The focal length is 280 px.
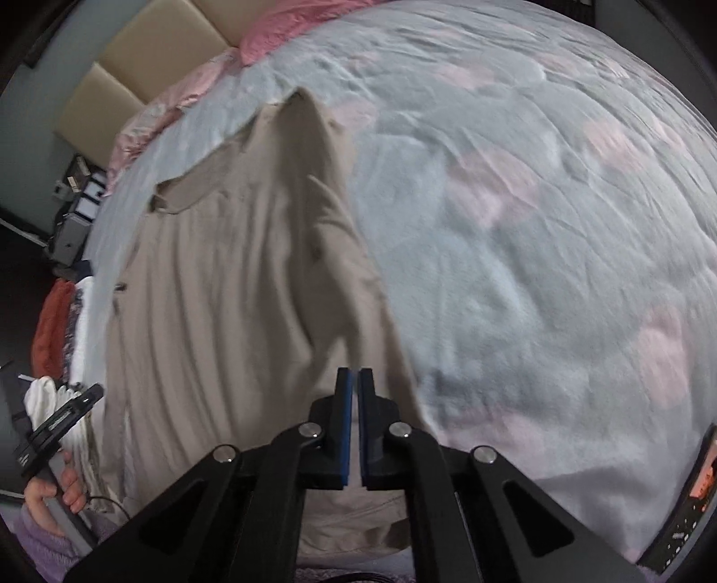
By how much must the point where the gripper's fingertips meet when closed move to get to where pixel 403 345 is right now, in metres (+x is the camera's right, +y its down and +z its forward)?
(0.027, -0.011, 0.031)

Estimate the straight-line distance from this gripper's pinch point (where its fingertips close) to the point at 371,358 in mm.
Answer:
24

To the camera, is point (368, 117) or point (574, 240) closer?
point (574, 240)

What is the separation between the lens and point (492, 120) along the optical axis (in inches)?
7.16

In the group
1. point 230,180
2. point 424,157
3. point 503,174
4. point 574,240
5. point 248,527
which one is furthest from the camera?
point 230,180

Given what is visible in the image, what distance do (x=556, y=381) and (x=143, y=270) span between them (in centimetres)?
50.5

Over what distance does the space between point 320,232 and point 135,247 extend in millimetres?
414

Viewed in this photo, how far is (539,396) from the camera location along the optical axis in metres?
0.124

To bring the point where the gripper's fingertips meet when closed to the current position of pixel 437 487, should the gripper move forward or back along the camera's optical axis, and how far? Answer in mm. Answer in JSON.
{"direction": "back", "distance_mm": 80}

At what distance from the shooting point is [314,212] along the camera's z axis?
0.194 m

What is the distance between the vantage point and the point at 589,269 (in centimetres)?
12.5

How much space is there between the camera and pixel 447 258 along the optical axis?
167mm

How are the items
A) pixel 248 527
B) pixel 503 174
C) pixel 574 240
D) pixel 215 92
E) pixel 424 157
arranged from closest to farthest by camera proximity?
pixel 248 527 < pixel 574 240 < pixel 503 174 < pixel 424 157 < pixel 215 92

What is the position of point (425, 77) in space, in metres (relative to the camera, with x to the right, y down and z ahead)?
(0.082, -0.263, 0.234)

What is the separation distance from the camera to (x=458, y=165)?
18.2cm

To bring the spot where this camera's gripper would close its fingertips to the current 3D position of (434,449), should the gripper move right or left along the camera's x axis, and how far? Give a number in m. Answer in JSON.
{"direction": "right", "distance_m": 0.020}

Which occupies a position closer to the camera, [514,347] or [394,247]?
[514,347]

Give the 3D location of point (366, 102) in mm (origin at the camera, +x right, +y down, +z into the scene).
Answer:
(13, -227, 252)

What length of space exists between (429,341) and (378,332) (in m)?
0.030

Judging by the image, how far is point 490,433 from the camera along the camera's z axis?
13.0 centimetres

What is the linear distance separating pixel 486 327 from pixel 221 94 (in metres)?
0.773

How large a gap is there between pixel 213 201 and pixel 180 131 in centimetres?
48.2

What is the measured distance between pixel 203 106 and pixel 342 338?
0.769 m

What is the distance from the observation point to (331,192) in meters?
0.192

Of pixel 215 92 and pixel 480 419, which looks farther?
pixel 215 92

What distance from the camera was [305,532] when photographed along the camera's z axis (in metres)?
0.129

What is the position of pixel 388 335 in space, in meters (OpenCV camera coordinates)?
(0.019, 0.019, 0.157)
